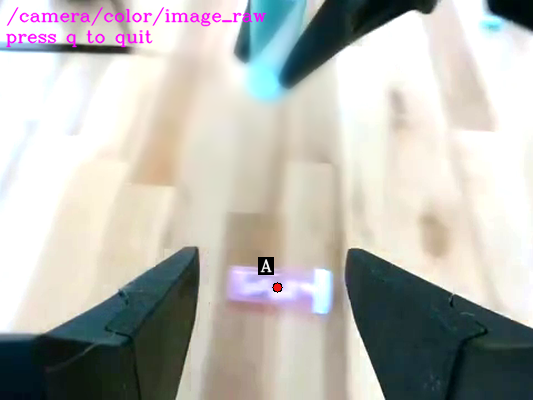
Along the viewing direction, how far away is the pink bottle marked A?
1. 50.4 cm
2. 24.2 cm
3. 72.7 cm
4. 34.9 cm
2.
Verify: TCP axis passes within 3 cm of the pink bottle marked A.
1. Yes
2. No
2.
